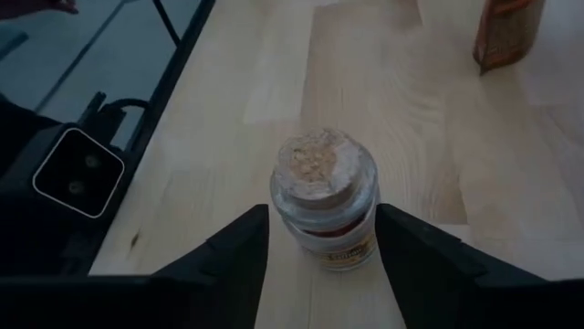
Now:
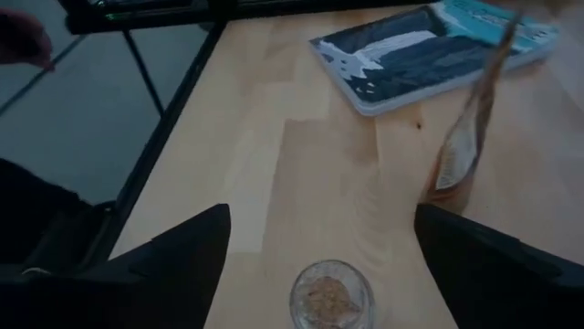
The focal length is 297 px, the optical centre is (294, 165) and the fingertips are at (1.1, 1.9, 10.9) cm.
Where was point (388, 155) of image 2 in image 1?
[432, 16]
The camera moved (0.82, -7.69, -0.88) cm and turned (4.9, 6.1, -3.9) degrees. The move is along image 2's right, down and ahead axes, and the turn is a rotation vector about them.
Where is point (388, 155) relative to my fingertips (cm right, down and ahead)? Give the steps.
Same point in image 1: (432, 16)
Lens distortion: small
Corrected for the turn = (432, 16) rotated by (-4.9, -6.1, 3.9) degrees = (399, 60)
Parallax in y = 60 − 155 = -95 px
Pixels from centre = 60 − 165 = -105 px
Depth = (focal length × move down − pixels from centre × move ahead) ÷ parallax = (297 × (-7.69) − (-105) × (-0.88)) ÷ (-95) = (-2283.93 − 92.4) ÷ (-95) = -2376.33 ÷ (-95) = 25.0 cm
Right of the camera = (x − centre x) × depth ÷ focal length = (388 − 294) × 25.0 ÷ 297 = 7.9 cm
Down from the camera = (y − centre y) × depth ÷ focal length = (155 − 165) × 25.0 ÷ 297 = -0.8 cm
From the fingertips = (right, down, depth) − fingertips = (7.9, -0.8, 25.0) − (1.1, 1.9, 10.9) = (6.8, -2.7, 14.1) cm
Would the fingertips close on that exact spot? no
